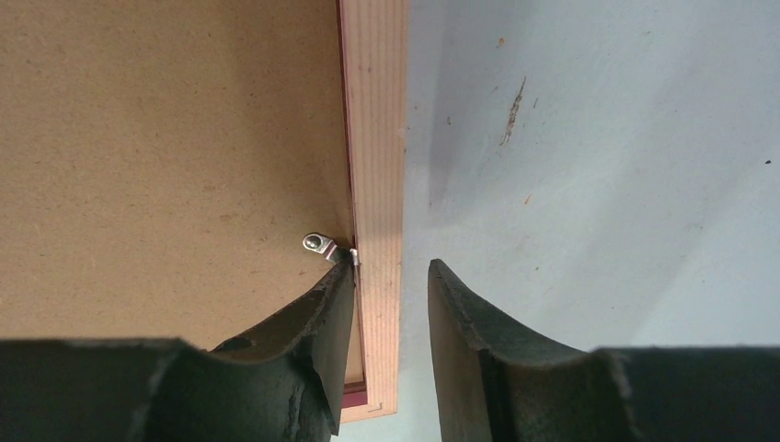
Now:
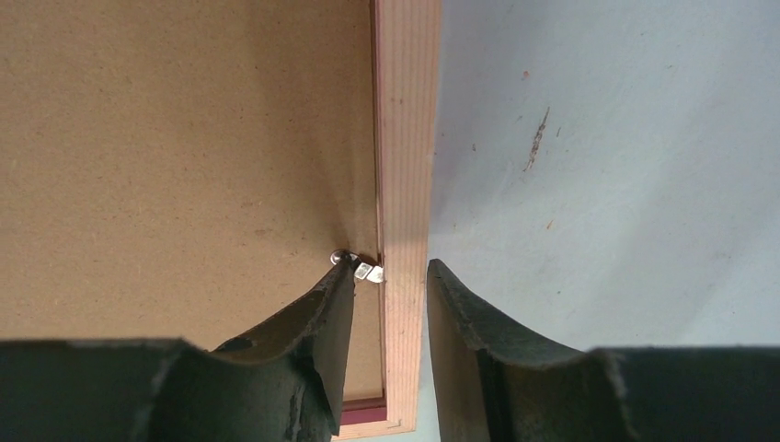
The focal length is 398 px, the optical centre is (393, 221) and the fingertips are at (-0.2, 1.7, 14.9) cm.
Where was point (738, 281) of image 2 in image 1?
[708, 251]
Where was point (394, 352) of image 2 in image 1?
[372, 336]
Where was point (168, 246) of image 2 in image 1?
[124, 236]
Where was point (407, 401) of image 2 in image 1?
[387, 384]
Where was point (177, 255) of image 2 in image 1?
[134, 245]
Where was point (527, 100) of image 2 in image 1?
[503, 70]
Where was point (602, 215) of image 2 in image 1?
[579, 188]
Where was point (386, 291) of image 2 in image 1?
[362, 274]
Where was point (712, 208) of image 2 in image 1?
[686, 179]
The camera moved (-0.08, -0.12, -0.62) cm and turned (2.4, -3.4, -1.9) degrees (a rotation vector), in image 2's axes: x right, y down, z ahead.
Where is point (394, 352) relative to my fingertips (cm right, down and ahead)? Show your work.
Match in image 1: (372, 336)
Lens distortion: small
With the camera's turn undone = (372, 336) rotated by (-2.4, 3.4, 1.9) degrees = (391, 354)
Shift in x = 391 − 394 = -3 px, too small to triangulate
Depth by eye ≈ 16.8 cm
Right of the camera = (x − centre x) × depth / focal length = (394 − 393) × 16.8 / 398 = 0.0 cm
Down from the camera = (y − centre y) × depth / focal length = (352 − 221) × 16.8 / 398 = 5.5 cm
Offset = (right, down, depth) − fingertips = (0.0, 5.5, 16.8) − (-0.2, 1.7, 14.9) = (0.2, 3.8, 1.9) cm
Would closing now pinch that exact spot? no
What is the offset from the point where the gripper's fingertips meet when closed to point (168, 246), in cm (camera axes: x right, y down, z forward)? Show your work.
Match in image 1: (124, 236)
Lens distortion: small, but the shift is too small to rely on once the turn is undone
Depth by eye ≈ 13.7 cm
Right of the camera = (x − centre x) × depth / focal length = (168 − 393) × 13.7 / 398 = -7.7 cm
Down from the camera = (y − centre y) × depth / focal length = (246 − 221) × 13.7 / 398 = 0.9 cm
Offset = (right, down, depth) − fingertips = (-7.7, 0.9, 13.7) − (-0.2, 1.7, 14.9) = (-7.5, -0.8, -1.2) cm
Would closing now pinch that exact spot? no
